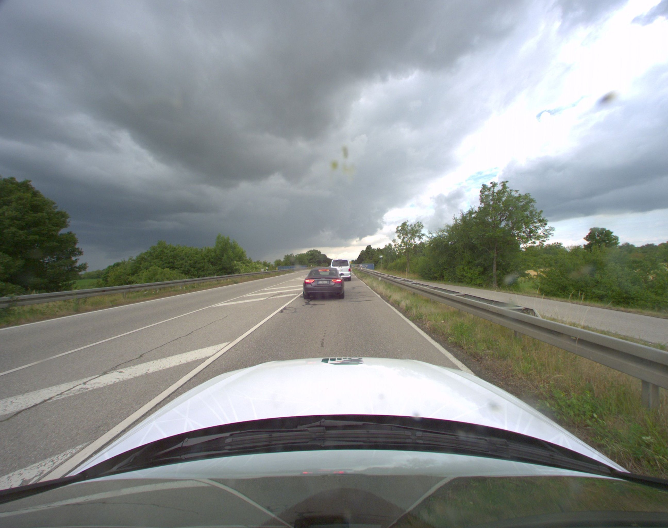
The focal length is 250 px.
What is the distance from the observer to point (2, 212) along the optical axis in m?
14.3

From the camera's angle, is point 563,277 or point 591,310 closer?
point 591,310

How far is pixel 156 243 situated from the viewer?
26257 millimetres

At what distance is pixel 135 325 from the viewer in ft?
21.5

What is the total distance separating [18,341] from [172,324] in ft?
8.93

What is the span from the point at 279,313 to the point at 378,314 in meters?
3.08

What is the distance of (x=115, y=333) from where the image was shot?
19.1 feet

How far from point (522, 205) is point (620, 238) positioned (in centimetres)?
6678

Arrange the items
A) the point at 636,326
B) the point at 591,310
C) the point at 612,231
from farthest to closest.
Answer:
the point at 612,231
the point at 591,310
the point at 636,326

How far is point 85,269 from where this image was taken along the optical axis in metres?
18.6

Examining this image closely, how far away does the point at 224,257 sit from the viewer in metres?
27.4

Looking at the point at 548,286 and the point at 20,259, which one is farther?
the point at 20,259

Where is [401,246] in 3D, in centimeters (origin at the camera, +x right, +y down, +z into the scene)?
(719, -177, 2882)

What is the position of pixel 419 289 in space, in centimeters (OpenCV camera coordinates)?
(275, 92, 852)

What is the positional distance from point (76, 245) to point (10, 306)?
1476cm

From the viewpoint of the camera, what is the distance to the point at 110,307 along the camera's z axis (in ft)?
31.9

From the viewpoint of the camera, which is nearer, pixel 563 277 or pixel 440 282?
pixel 563 277

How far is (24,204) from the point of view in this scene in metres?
15.3

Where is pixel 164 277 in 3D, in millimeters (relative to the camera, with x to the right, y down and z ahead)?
(-11376, 953, 16327)

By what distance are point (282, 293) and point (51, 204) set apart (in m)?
17.1

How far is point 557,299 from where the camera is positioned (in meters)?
9.41

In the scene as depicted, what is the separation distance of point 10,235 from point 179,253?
37.1 ft

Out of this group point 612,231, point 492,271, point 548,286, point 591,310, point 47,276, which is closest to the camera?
point 591,310
